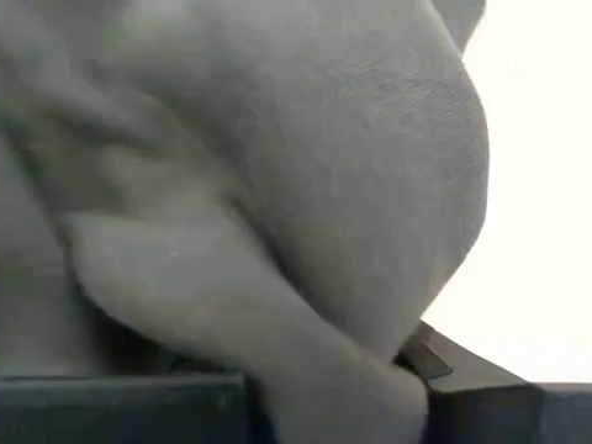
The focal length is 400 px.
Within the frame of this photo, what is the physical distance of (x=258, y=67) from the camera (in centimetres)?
6.0

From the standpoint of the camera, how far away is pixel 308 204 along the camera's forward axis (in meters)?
0.062

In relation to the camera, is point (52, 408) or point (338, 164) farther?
point (338, 164)

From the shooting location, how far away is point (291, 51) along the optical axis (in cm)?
6.0

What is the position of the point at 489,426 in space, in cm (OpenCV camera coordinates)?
(2.2, 2.3, 4.5)

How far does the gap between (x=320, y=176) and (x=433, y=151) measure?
0.020 m

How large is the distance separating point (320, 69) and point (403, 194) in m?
0.023

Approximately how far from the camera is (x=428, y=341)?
7.1 centimetres

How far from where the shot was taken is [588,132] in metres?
0.146

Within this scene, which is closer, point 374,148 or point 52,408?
point 52,408

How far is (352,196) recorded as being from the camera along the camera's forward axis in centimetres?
6.2

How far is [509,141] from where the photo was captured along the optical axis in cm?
14.7

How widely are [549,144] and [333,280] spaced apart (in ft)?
0.410

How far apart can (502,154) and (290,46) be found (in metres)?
0.115

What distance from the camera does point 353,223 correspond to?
2.46 inches

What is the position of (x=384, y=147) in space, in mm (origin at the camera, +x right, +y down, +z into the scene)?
(14, -12, 63)

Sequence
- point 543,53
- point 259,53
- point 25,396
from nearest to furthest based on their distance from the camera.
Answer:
point 25,396, point 259,53, point 543,53
